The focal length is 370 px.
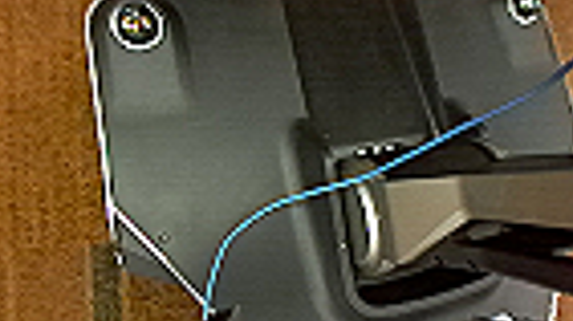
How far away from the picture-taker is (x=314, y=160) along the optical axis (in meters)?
0.397

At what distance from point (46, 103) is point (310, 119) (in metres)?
0.478

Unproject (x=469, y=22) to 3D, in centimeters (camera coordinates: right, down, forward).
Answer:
(26.0, -19.6, 52.3)

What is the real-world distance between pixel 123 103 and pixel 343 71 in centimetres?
27.3

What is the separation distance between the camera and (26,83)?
0.635m

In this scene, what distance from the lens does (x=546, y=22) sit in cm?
55.4

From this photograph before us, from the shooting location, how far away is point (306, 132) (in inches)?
16.56

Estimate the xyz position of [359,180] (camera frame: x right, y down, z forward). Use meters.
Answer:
(0.068, 0.019, 0.341)

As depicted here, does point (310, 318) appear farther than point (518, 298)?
No

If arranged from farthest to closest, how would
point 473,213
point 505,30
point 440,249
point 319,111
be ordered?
point 505,30 > point 319,111 > point 440,249 > point 473,213

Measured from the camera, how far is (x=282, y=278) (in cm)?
39.6

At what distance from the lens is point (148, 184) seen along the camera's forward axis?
389 mm

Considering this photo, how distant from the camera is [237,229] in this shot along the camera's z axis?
38.8 cm

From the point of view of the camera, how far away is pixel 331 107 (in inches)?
18.65

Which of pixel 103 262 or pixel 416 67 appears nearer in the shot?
pixel 416 67

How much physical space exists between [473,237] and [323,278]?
17.7 cm

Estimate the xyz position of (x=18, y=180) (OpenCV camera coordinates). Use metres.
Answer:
(-0.444, 0.034, 0.617)

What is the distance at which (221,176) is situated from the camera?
403mm

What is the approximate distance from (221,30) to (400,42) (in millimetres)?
254

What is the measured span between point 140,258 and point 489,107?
484mm

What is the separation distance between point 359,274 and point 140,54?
0.336m

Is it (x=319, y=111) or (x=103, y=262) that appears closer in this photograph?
(x=319, y=111)

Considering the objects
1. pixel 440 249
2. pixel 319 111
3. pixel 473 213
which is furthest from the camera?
pixel 319 111
